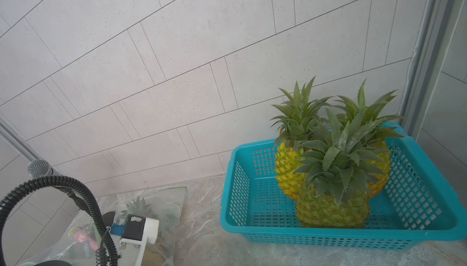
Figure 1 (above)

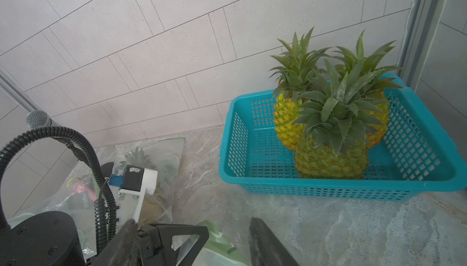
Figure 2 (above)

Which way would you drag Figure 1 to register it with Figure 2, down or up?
up
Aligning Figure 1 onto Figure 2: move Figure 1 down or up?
up
